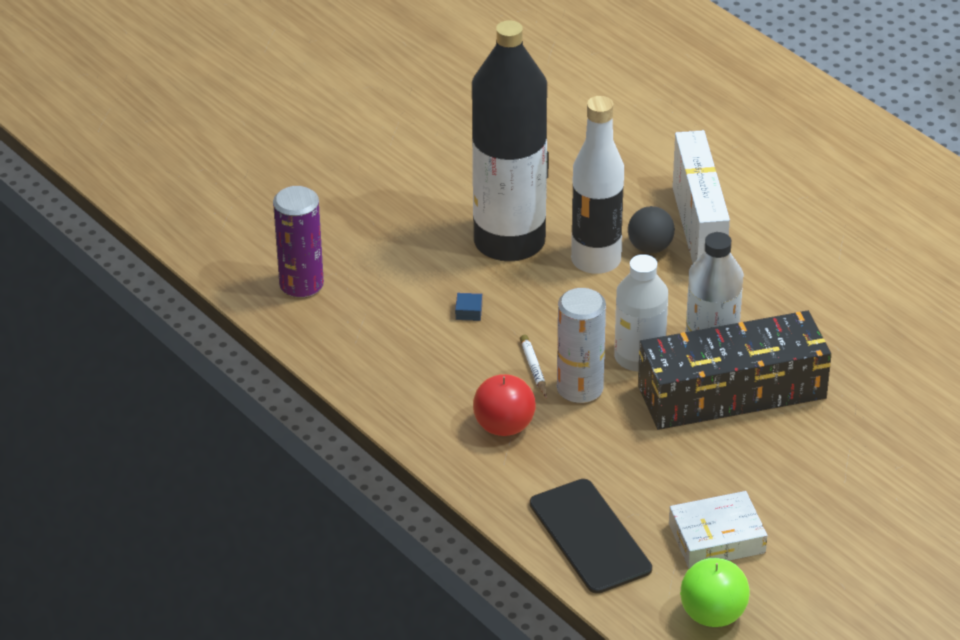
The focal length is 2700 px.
Roughly how far is the can at (581, 345) from the ball at (651, 229) in the actual scene? Round it.
0.3 m
Roughly how far is the phone at (590, 536) from the box at (733, 369) in the actual scene? Round it.
0.3 m
Roughly how far is the spot at (682, 150) from the spot at (288, 523) in the actual scene? Round it.
0.9 m
Roughly how far is the spot at (377, 112) from the spot at (695, 187) in the actual scene? Round it.
0.5 m
